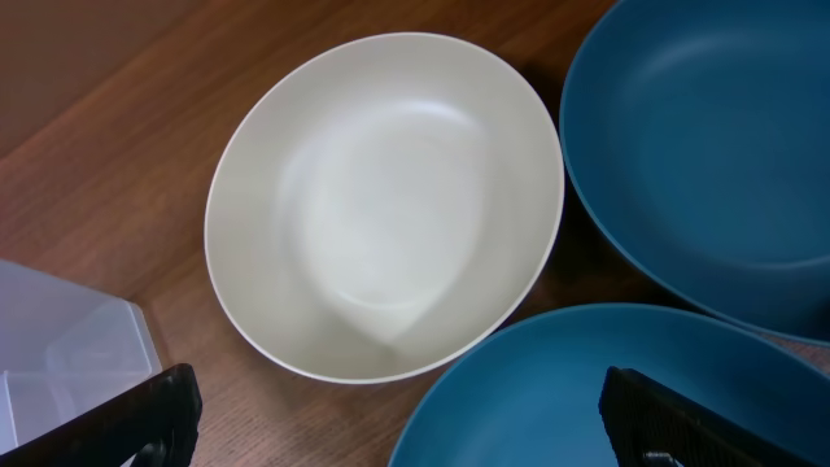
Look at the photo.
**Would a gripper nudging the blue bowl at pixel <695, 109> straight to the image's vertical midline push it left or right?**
left

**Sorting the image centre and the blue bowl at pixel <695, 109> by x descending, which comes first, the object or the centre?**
the object

